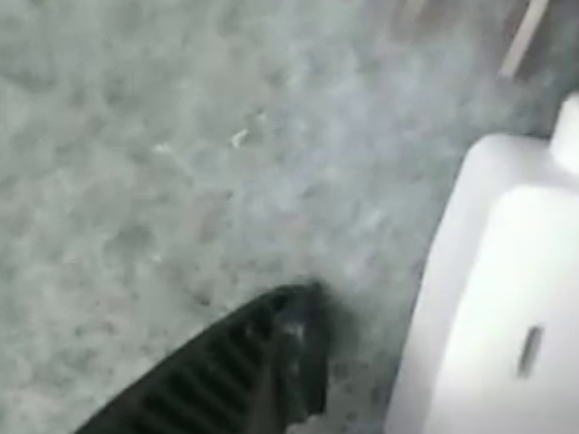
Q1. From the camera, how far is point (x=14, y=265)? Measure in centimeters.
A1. Its depth is about 11.8 cm.

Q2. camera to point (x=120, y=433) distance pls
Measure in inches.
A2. Maybe 3.8 in.

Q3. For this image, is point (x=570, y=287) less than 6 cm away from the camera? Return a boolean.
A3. False

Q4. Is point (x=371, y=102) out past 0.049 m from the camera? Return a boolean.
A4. True

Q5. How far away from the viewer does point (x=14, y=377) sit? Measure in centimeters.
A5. Roughly 12.6 cm from the viewpoint.

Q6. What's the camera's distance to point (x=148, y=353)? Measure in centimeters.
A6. 12.5 cm.

